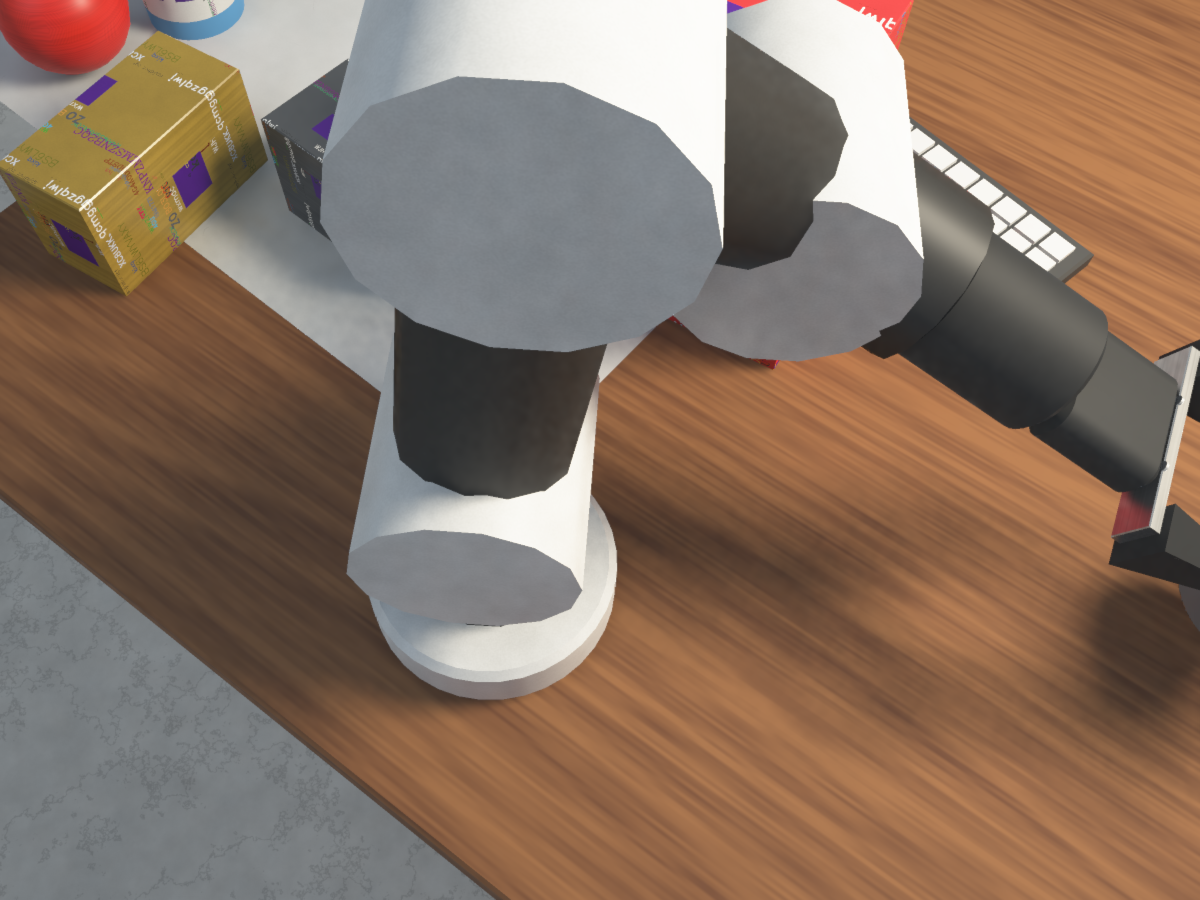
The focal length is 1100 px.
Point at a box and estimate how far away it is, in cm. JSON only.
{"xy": [137, 161], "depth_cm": 61.5}
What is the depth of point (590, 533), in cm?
55.1
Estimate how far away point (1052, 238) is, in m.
0.680
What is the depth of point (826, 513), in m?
0.600
